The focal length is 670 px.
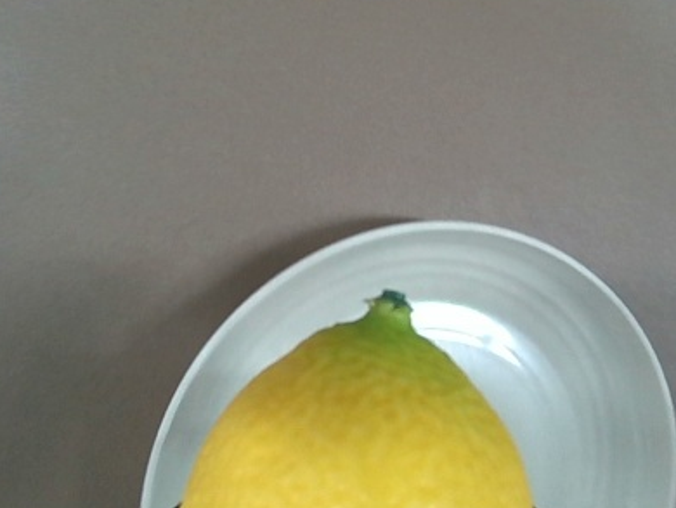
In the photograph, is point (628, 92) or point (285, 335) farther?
point (628, 92)

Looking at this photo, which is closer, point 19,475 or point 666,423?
point 19,475

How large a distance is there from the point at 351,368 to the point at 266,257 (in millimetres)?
131

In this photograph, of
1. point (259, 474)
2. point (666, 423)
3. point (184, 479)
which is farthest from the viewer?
point (666, 423)

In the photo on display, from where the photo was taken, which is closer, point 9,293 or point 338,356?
point 338,356

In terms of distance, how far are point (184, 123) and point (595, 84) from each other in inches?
6.26

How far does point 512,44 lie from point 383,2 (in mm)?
52

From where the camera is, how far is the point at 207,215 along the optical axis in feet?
0.765

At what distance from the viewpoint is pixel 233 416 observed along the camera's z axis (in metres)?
0.114

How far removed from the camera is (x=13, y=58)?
219 millimetres

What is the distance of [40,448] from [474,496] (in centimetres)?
17.4

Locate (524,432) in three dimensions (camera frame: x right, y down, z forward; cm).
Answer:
(7.2, 6.9, 25.3)

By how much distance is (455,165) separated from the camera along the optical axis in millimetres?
250

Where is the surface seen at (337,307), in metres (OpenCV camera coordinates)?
(0.000, 0.018, 0.229)

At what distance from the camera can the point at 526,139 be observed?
0.256 m

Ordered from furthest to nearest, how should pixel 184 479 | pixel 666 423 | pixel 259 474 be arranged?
pixel 666 423 > pixel 184 479 > pixel 259 474

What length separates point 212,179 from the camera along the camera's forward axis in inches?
9.17

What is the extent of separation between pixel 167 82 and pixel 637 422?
212mm

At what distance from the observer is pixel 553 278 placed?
239 millimetres

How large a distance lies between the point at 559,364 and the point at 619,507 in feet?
0.208

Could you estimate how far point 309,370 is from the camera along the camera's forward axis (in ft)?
0.369

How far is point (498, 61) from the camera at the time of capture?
0.252 metres

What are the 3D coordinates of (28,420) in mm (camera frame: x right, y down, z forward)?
(-99, 53, 225)
